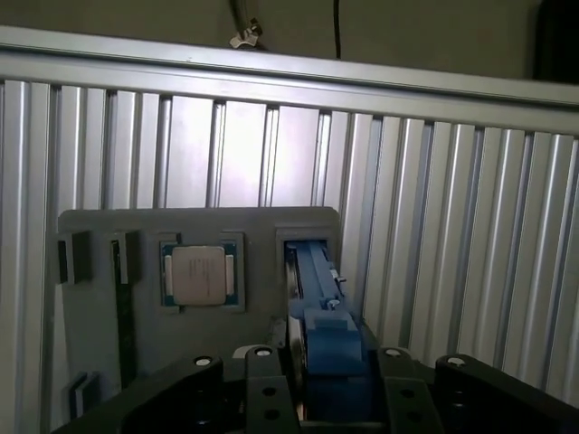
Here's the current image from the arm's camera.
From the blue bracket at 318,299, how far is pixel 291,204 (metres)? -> 0.119 metres
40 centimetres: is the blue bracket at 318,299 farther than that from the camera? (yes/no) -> no
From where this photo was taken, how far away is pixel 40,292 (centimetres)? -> 26.8 centimetres
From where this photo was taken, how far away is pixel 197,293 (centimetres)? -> 25.2 centimetres
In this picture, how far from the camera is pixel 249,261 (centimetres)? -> 26.2 centimetres
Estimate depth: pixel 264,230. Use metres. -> 0.263 metres
